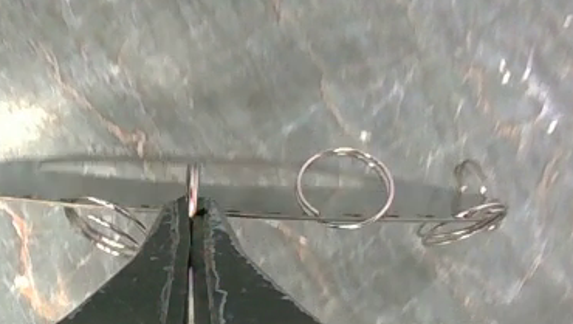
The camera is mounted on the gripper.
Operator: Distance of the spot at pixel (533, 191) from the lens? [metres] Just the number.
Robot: 0.329
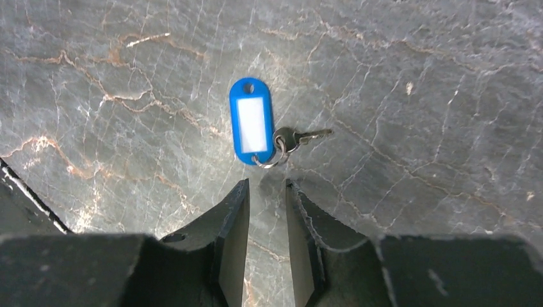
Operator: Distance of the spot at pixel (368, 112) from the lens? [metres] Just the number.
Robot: 0.141
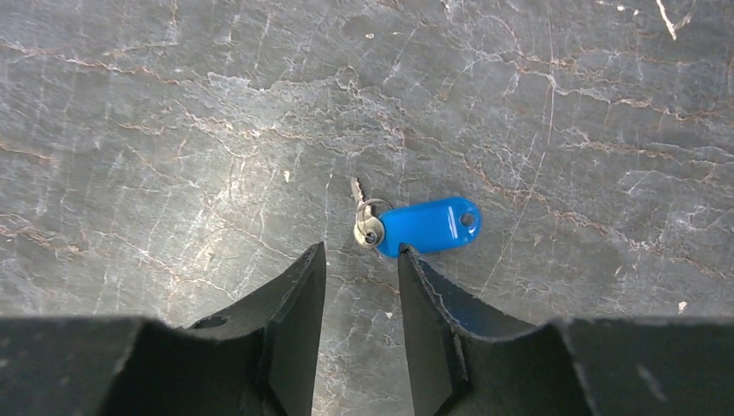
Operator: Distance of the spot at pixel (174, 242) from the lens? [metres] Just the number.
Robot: 0.176
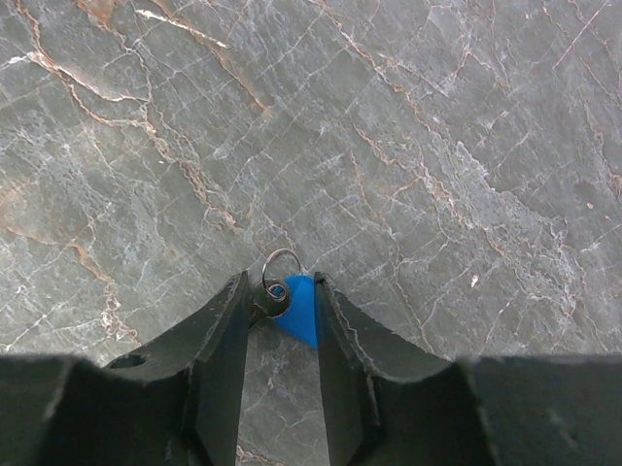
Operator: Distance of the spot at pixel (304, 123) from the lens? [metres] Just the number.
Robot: 0.165
